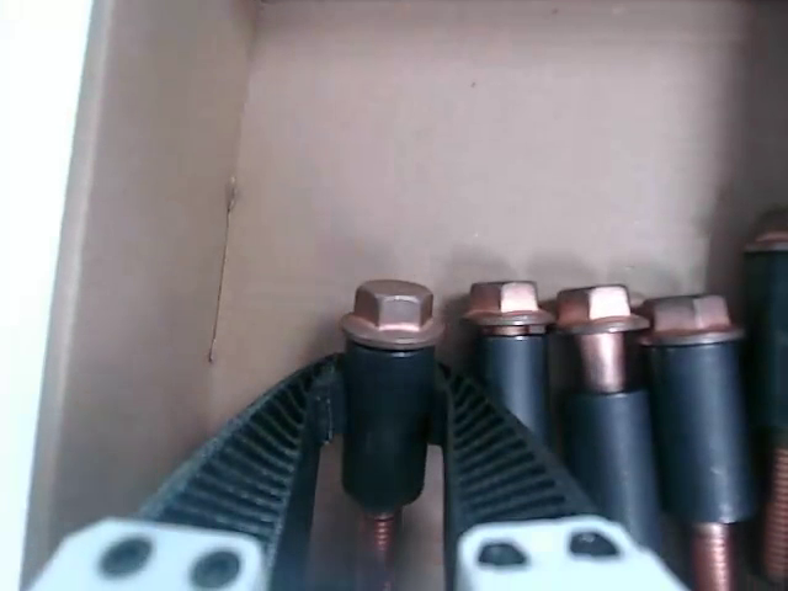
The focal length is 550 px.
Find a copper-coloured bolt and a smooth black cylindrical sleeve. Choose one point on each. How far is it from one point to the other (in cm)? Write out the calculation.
Copper-coloured bolt: pixel (389, 319), depth ≈ 11.9 cm
Smooth black cylindrical sleeve: pixel (389, 387), depth ≈ 12.1 cm
Difference across the image ≈ 1.5 cm
Depth difference = 12.1 - 11.9 = 0.2 cm
Total distance = √(difference across the image² + depth difference²) = √(1.5² + 0.2²) = 1.5 cm
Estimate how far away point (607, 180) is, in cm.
14.8
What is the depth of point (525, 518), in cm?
8.3
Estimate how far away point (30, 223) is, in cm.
10.7
